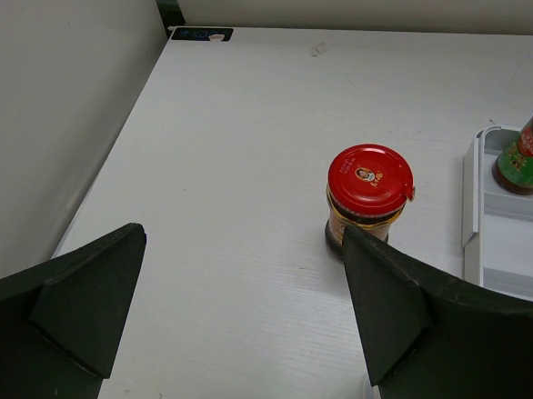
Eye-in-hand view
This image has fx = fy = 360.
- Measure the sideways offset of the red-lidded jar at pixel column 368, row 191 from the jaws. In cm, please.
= right: 9.4
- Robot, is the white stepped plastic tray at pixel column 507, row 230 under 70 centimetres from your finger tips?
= Yes
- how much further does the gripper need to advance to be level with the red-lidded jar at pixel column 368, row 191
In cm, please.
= 9.6
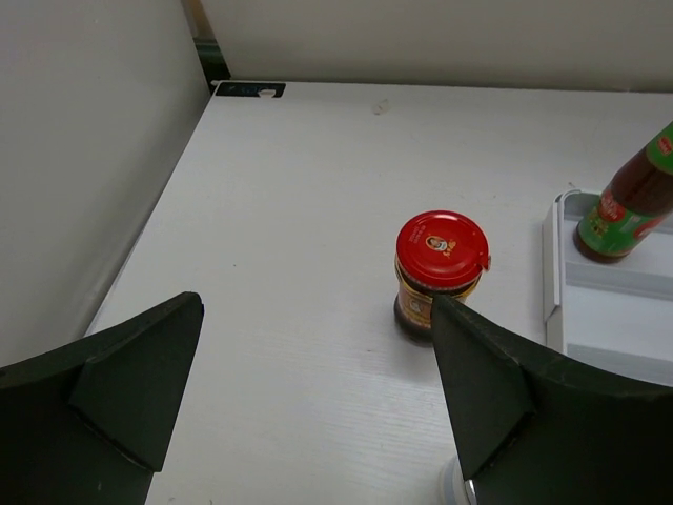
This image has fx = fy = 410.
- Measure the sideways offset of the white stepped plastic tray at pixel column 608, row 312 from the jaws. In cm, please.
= right: 27.0
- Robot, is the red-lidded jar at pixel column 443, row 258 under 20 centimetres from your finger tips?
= Yes
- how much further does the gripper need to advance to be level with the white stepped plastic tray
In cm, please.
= 12.4
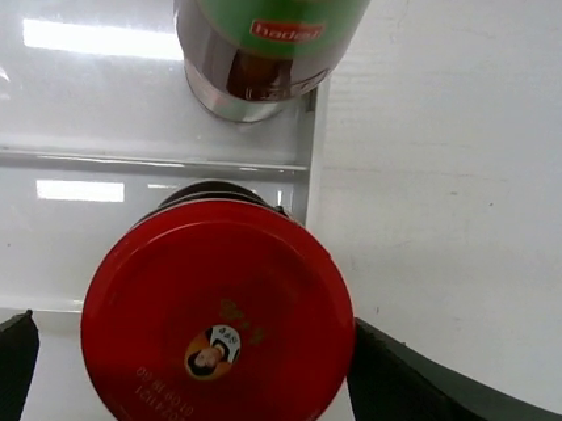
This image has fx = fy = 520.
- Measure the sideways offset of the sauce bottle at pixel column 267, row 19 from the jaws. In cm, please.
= right: 1.7
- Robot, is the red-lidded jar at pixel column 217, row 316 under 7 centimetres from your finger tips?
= Yes
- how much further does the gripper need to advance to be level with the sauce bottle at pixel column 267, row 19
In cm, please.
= 2.2
